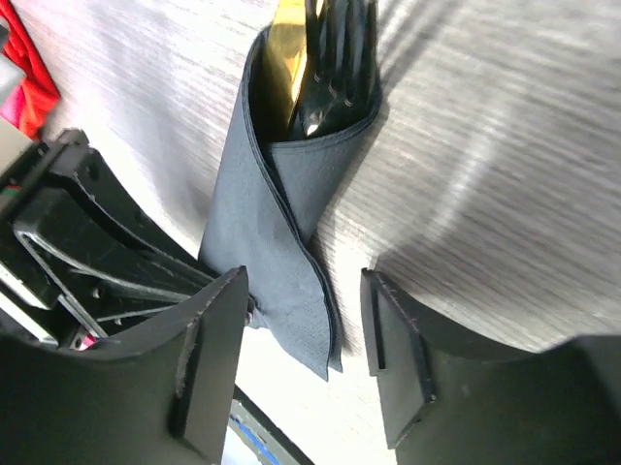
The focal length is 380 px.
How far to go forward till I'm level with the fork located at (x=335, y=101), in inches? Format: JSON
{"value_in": 0.8}

